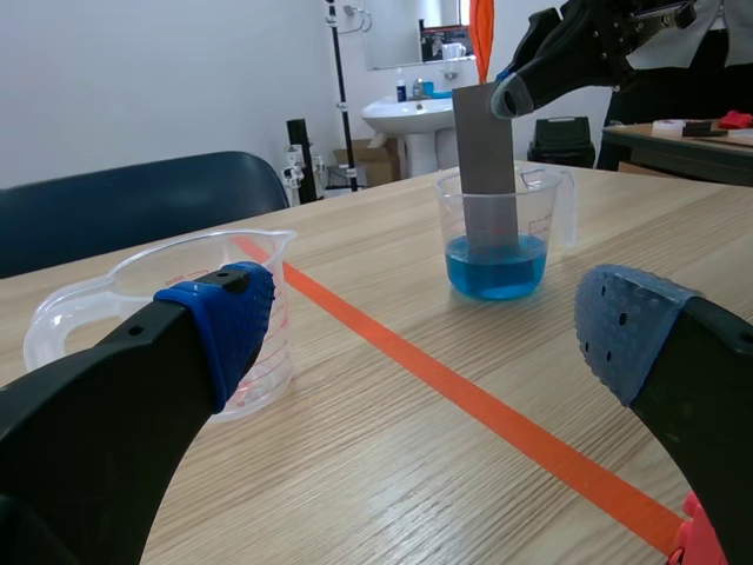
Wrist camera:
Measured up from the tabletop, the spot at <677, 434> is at 10.0 cm.
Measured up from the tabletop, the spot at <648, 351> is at 11.3 cm.
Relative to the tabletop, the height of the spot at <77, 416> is 12.7 cm.
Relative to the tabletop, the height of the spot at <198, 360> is 11.7 cm.
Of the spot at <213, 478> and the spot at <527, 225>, the spot at <213, 478> is lower.
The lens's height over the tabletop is 16.7 cm.
